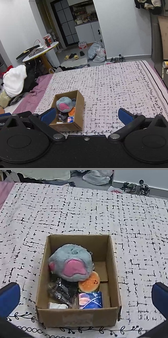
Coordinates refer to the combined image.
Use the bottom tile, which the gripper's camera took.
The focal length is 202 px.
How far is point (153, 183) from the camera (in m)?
1.79
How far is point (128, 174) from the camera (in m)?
1.77
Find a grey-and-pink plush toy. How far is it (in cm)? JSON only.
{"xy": [70, 262], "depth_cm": 42.9}
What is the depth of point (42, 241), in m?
0.61
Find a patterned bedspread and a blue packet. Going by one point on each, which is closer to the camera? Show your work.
Patterned bedspread: at (143, 228), depth ≈ 69.6 cm
Blue packet: at (90, 300), depth ≈ 42.7 cm
Depths: 42.7 < 69.6
Closer: blue packet
